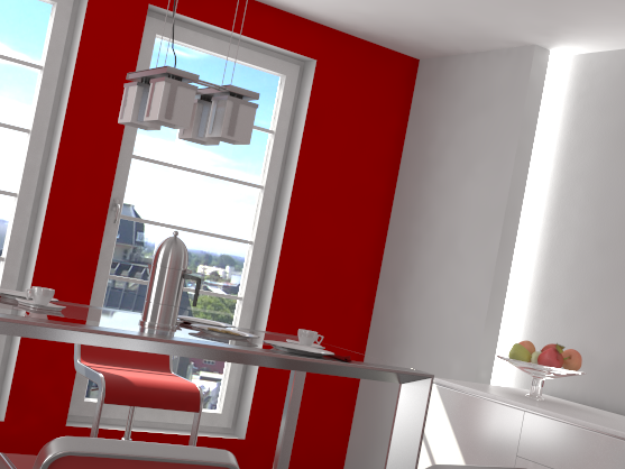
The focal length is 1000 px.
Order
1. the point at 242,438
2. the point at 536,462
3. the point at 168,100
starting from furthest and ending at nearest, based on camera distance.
the point at 242,438, the point at 536,462, the point at 168,100

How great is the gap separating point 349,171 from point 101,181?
1455 mm

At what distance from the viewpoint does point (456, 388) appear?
14.4 feet

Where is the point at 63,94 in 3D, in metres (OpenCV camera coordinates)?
(-1.20, -0.67, 4.83)

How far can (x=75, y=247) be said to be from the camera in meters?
4.82

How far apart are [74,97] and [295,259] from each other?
1485 mm

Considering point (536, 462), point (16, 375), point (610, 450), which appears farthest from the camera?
point (16, 375)

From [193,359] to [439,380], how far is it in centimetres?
147

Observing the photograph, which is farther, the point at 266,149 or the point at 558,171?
the point at 266,149

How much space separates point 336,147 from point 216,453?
3.74 meters

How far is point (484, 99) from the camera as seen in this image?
5295mm

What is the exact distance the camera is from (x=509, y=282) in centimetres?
518

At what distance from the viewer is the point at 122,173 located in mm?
5035

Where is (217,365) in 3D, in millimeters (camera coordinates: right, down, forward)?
(-516, 709, 5402)

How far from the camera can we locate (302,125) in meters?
5.47

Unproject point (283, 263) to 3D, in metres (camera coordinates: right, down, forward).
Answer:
(-0.16, 0.16, 5.44)

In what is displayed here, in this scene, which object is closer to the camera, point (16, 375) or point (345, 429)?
point (16, 375)

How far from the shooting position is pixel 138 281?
16.8 feet

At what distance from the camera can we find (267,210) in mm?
5489

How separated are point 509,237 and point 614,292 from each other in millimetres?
648

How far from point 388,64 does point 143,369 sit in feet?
8.44

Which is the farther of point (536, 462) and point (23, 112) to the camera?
point (23, 112)

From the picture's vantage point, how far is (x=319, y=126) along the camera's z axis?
550 centimetres
